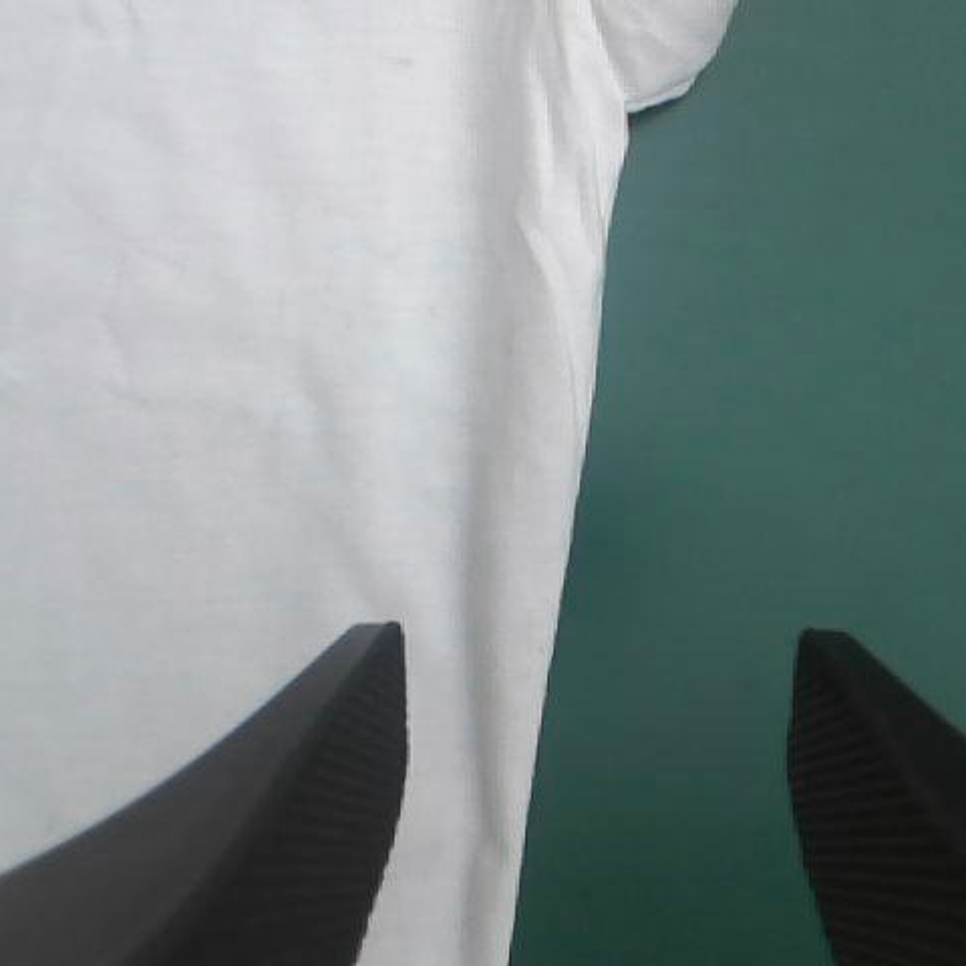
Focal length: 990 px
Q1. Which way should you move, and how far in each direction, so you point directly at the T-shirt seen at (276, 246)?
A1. 7.0 centimeters left / 3.5 centimeters up

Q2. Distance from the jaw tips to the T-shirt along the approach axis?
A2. 11.4 centimeters

